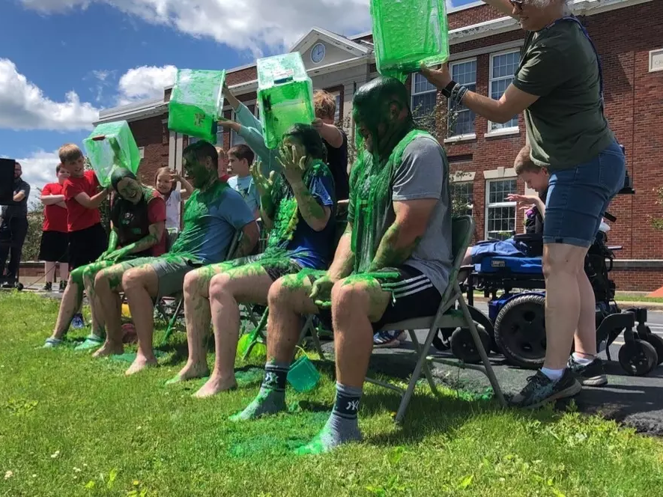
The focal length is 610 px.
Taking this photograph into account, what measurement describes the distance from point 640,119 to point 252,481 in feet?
57.8

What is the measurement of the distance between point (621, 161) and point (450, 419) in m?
1.55

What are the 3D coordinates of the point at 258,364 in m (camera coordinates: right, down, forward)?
(-0.53, 0.85, 4.47)

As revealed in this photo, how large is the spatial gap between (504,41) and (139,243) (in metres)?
16.7

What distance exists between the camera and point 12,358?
4.94 m

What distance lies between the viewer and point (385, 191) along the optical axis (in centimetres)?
289

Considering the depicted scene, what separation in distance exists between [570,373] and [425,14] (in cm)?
193

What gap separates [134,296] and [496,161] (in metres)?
16.5

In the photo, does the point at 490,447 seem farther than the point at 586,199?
No

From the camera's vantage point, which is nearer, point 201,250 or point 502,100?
point 502,100

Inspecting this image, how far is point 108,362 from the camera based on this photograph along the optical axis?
4.78 m

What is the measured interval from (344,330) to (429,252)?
58 cm

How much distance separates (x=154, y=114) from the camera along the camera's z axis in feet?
104

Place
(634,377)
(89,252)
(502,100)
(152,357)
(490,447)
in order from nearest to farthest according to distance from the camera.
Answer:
(490,447) → (502,100) → (634,377) → (152,357) → (89,252)

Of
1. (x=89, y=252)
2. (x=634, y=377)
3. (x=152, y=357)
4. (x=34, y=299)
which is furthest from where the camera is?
(x=34, y=299)

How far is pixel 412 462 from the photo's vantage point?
225 cm

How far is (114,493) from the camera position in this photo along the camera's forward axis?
215 centimetres

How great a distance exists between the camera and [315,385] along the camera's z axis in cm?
364

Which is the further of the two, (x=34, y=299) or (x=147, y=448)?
(x=34, y=299)

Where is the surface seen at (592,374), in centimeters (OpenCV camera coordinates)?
(148, 72, 347)

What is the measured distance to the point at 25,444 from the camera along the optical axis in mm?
2707

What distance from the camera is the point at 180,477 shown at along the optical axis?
226cm

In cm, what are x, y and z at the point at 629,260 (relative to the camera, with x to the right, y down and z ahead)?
(822, 32, 1684)
